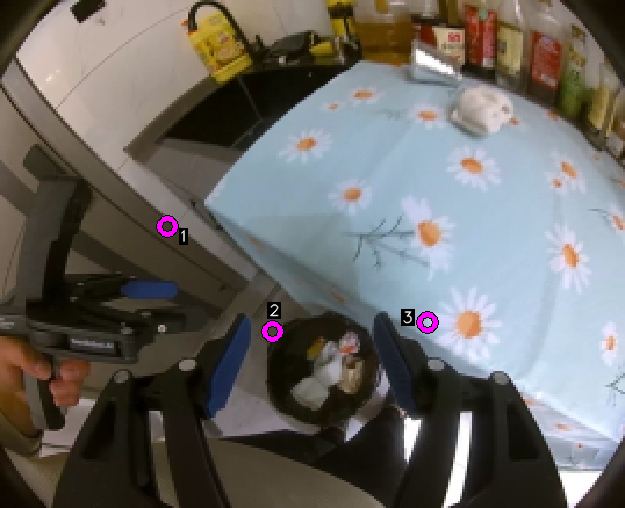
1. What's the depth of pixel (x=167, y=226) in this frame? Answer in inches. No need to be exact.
28 inches
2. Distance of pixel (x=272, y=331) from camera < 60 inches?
yes
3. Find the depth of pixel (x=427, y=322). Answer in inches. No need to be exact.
6 inches
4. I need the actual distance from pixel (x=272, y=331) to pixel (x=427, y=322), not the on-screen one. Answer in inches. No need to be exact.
40 inches
